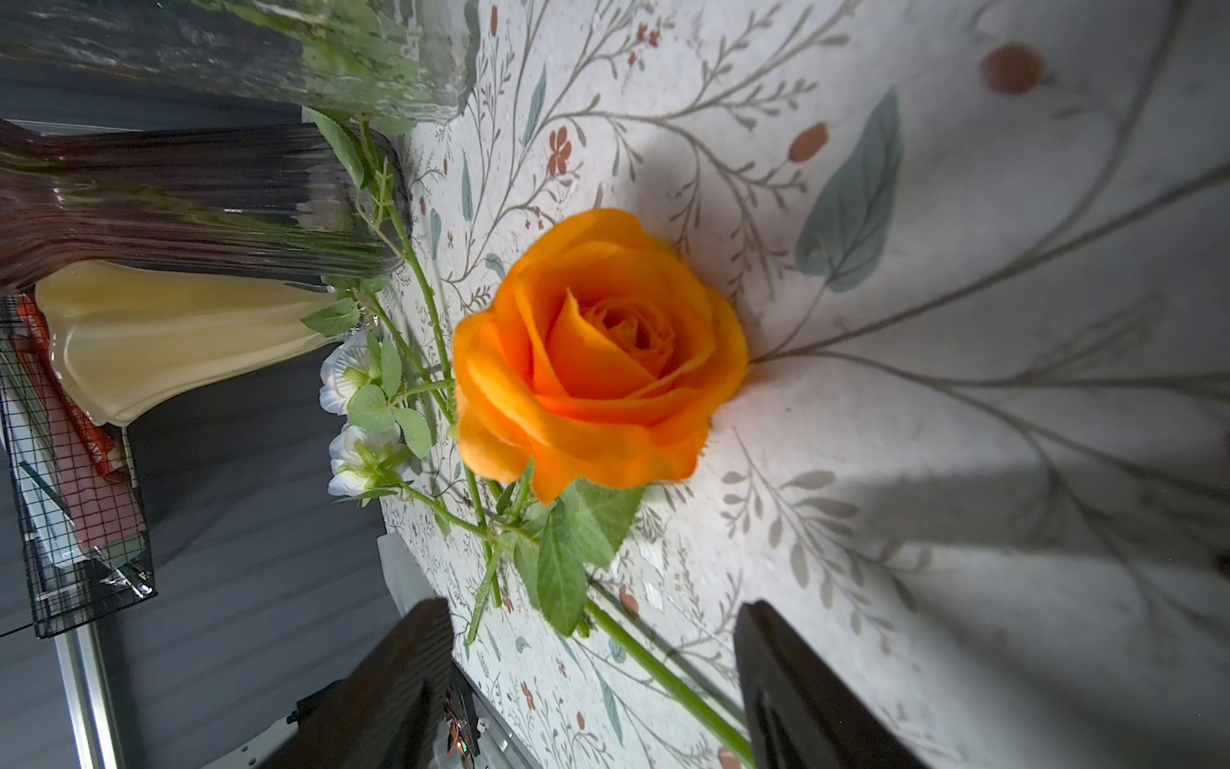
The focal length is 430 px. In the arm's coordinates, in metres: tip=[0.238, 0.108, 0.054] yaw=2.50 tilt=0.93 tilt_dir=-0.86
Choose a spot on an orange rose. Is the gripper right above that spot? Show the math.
Orange rose: pixel (599, 364)
Spot straight below the gripper: (738, 533)
Gap right in the picture: about -0.012 m
Gap up in the picture: about 0.051 m
Picture right, in the arm's axes = (cos(yaw), sin(yaw)) = (cos(2.50), sin(2.50)) = (-0.801, 0.598)
Picture up, in the arm's axes = (-sin(yaw), cos(yaw)) = (-0.598, -0.801)
Move = gap right * picture right + gap up * picture up = -0.012 * (-0.801, 0.598) + 0.051 * (-0.598, -0.801) = (-0.021, -0.048) m
New position = tip + move = (0.238, 0.108) + (-0.021, -0.048) = (0.217, 0.060) m
Length of the move = sqrt((-0.021)^2 + (-0.048)^2) = 0.052 m
Lined up (within 0.02 m)? 0.052 >= 0.02, so no
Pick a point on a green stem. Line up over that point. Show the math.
Green stem: pixel (728, 735)
Spot straight below the gripper: (738, 533)
Gap right in the picture: about 0.005 m (measured parallel to the ground, though from here the point appears left of the landing spot)
Gap up in the picture: about -0.067 m
Picture right, in the arm's axes = (cos(yaw), sin(yaw)) = (cos(2.50), sin(2.50)) = (-0.801, 0.598)
Picture up, in the arm's axes = (-sin(yaw), cos(yaw)) = (-0.598, -0.801)
Move = gap right * picture right + gap up * picture up = 0.005 * (-0.801, 0.598) + (-0.067) * (-0.598, -0.801) = (0.036, 0.057) m
New position = tip + move = (0.238, 0.108) + (0.036, 0.057) = (0.274, 0.165) m
Length of the move = sqrt(0.036^2 + 0.057^2) = 0.067 m
Already lined up (within 0.02 m)? 0.067 >= 0.02, so no
